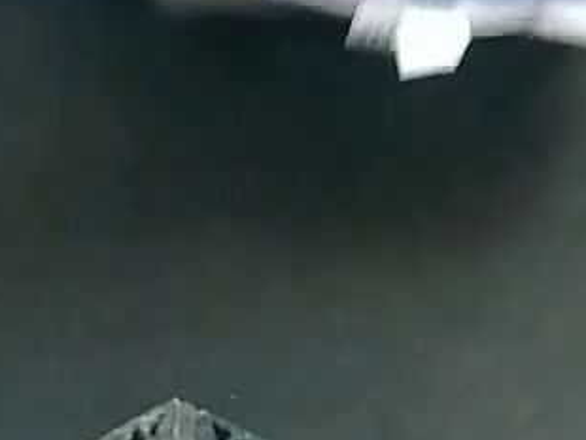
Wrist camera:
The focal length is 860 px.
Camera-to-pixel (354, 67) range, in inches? 10.3
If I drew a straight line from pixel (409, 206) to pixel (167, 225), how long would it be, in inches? 2.8
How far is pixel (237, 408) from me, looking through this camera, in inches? 9.1
